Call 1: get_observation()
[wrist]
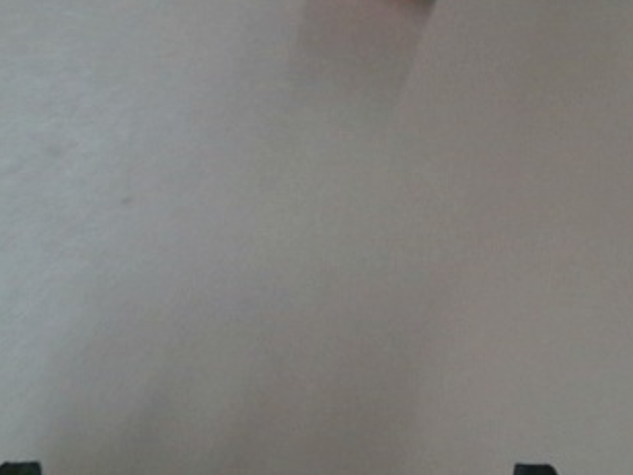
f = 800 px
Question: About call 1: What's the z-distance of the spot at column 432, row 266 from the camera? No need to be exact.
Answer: 328 mm

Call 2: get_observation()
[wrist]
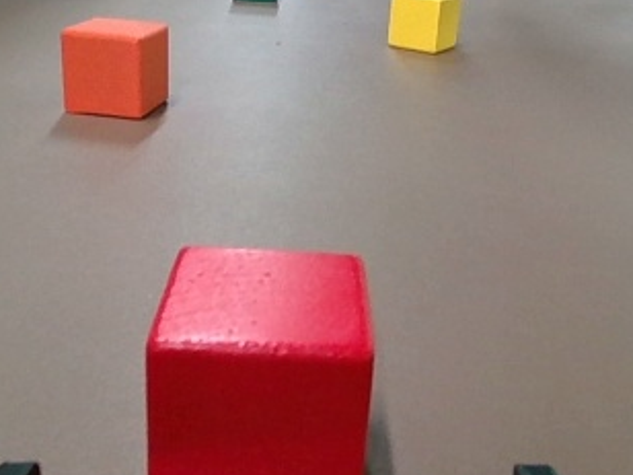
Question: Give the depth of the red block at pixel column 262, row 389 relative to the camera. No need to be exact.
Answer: 173 mm

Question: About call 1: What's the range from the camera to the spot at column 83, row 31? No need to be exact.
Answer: 304 mm

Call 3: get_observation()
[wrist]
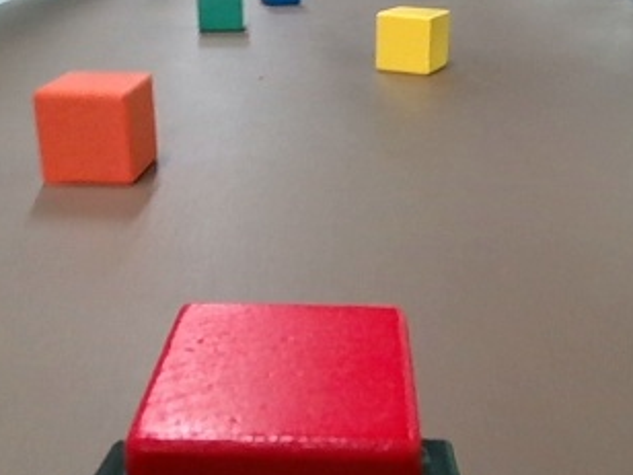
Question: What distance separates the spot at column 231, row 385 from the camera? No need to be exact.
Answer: 139 mm

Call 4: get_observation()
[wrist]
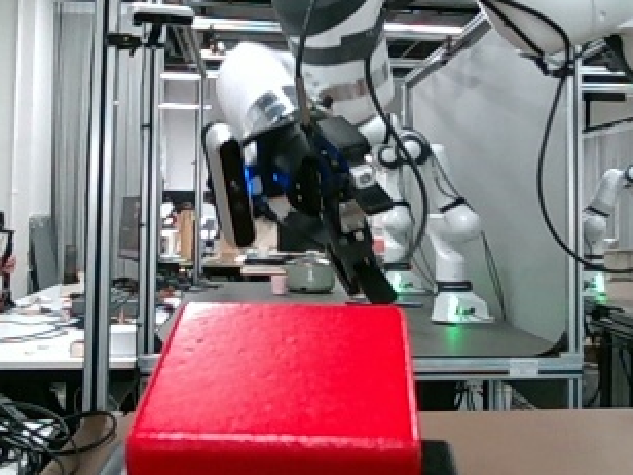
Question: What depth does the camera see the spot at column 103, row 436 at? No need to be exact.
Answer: 1336 mm

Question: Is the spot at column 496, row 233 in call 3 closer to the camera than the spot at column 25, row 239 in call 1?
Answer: no

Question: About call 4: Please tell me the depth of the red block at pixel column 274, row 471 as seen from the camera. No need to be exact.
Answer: 128 mm

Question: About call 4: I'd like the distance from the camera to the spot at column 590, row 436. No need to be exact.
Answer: 1392 mm

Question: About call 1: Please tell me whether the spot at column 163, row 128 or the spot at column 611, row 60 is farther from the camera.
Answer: the spot at column 611, row 60

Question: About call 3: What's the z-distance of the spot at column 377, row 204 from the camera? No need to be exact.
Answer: 390 mm

